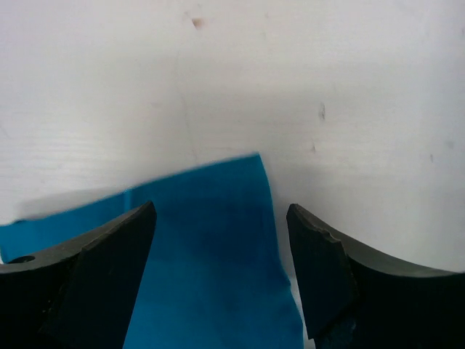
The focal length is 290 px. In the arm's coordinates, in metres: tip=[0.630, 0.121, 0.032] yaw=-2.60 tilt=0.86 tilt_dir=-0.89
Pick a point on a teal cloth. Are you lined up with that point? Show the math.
Teal cloth: at (215, 289)
Where the gripper would land if it went straight down: (222, 208)
Error right in the image ≈ -0.003 m
Error up in the image ≈ -0.046 m
Image right, in the arm's axes = (cos(yaw), sin(yaw)) = (cos(-2.60), sin(-2.60)) = (-0.857, -0.516)
Image up, in the arm's axes = (-sin(yaw), cos(yaw)) = (0.516, -0.857)
Move = error right × image right + error up × image up = -0.003 × (-0.857, -0.516) + (-0.046) × (0.516, -0.857) = (-0.021, 0.041) m
Target = tip + move = (0.630, 0.121) + (-0.021, 0.041) = (0.609, 0.162) m
Length of the move = √((-0.021)² + 0.041²) = 0.046 m
Lined up (within 0.02 m)? 0.046 ≥ 0.02, so no
